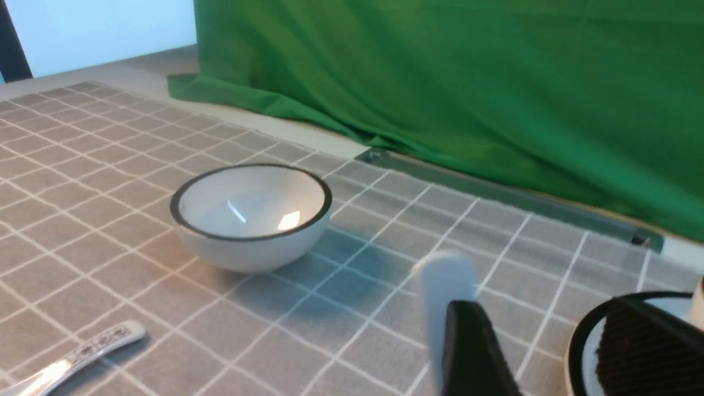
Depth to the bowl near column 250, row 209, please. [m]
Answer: 0.393m or so.
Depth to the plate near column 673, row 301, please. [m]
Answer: 0.326m or so.
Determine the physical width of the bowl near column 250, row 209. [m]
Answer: That'd be about 0.103m.
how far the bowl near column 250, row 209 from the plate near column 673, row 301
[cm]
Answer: Around 30.4cm, point to point.
